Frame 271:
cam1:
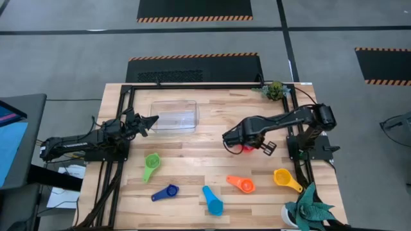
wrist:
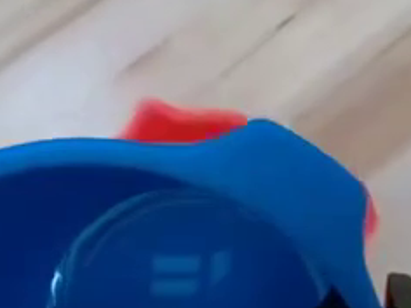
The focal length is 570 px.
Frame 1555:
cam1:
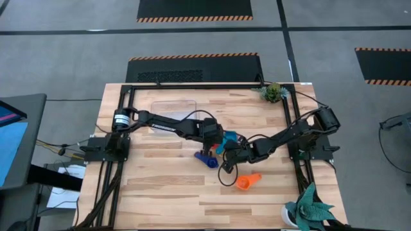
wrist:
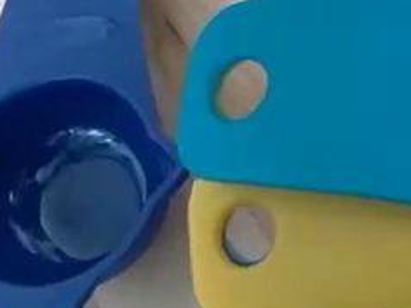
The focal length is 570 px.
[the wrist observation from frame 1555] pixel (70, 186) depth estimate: 0.151 m.
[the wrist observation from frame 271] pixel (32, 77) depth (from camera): 0.222 m.
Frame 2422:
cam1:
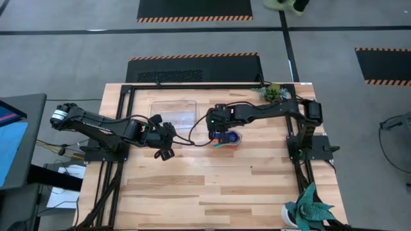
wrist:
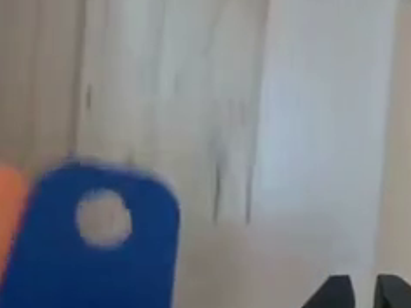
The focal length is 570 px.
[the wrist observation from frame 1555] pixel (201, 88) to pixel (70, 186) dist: 0.067 m.
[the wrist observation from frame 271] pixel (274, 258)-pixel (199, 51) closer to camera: Pixel (274, 258).
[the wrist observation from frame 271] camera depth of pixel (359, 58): 0.212 m.
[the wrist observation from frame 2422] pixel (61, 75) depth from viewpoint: 0.175 m.
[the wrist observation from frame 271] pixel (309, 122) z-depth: 0.213 m.
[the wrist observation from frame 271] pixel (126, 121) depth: 0.219 m.
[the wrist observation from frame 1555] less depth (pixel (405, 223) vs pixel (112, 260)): Pixel (405, 223).
